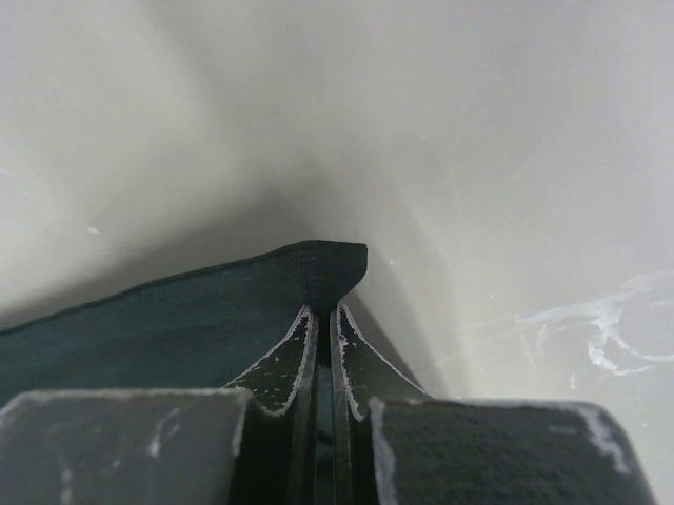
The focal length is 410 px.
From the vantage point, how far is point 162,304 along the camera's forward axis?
194 millimetres

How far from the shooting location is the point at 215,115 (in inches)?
6.80

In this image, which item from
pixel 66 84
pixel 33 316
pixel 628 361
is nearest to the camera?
pixel 66 84

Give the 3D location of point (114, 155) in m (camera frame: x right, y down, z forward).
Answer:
(-0.100, -0.045, 0.184)

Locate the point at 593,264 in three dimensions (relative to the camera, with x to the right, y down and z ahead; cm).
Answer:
(11.3, 0.4, 18.0)

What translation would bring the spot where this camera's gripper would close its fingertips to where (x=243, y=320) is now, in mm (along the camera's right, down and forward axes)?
(-40, 10, 43)

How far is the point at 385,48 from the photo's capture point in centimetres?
15.7

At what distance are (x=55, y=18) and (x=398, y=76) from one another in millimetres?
140

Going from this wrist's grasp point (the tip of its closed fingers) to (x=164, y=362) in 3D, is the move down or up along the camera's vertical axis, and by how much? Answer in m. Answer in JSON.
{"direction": "down", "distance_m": 0.033}

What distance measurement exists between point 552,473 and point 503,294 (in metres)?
0.17

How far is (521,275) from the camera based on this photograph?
186 mm

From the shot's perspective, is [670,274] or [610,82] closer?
[610,82]

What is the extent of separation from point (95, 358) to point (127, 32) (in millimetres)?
153

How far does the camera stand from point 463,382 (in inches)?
8.31

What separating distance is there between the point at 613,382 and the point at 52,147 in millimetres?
290

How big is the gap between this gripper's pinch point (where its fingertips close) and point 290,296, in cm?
3.9

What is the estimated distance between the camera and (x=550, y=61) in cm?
15.3

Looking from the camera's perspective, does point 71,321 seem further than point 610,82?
Yes

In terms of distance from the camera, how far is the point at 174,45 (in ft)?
0.54

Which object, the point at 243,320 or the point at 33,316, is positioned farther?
the point at 33,316

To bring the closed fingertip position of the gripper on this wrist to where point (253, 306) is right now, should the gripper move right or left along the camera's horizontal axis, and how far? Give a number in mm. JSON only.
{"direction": "left", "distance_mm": 35}

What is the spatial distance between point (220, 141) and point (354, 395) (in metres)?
0.14

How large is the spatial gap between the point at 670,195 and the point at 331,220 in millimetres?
140

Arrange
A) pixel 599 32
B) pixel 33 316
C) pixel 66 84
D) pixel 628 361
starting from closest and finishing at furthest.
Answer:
1. pixel 599 32
2. pixel 66 84
3. pixel 628 361
4. pixel 33 316

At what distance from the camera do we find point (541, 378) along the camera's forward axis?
0.674ft

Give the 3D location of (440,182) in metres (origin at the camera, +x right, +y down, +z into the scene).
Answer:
(0.044, -0.031, 0.174)

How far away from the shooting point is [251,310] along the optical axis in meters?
0.19
